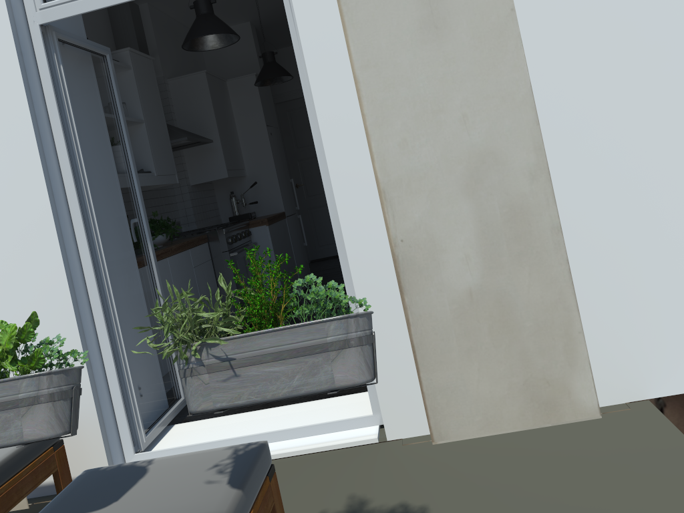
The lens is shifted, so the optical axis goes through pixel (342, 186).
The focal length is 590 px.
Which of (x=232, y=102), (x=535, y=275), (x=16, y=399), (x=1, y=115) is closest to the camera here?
(x=16, y=399)

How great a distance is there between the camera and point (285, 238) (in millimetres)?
6015

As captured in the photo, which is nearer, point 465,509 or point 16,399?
point 16,399

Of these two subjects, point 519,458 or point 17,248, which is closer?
point 519,458

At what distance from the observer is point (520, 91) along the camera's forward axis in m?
2.19

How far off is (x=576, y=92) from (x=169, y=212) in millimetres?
4043

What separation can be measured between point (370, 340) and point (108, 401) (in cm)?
181

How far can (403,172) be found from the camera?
226 cm

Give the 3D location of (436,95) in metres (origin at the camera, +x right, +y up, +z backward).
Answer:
(0.36, 0.35, -2.23)

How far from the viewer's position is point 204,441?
2752 mm

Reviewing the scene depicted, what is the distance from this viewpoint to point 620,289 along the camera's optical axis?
89.3 inches

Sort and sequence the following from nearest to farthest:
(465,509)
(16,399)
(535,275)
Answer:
(16,399) < (465,509) < (535,275)

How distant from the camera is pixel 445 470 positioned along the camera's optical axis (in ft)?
6.80

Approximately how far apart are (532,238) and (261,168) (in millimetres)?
4334

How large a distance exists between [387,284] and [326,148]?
1.97ft

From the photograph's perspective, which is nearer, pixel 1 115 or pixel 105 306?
pixel 1 115

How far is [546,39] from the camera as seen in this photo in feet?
7.43

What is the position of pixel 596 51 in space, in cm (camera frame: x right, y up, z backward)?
(97, 51, -225)

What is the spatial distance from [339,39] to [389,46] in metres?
0.23

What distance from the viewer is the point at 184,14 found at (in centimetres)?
610

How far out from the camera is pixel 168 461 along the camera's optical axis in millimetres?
1737

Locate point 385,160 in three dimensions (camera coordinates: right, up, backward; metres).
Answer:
(0.17, 0.10, -2.26)

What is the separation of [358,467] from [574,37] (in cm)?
183
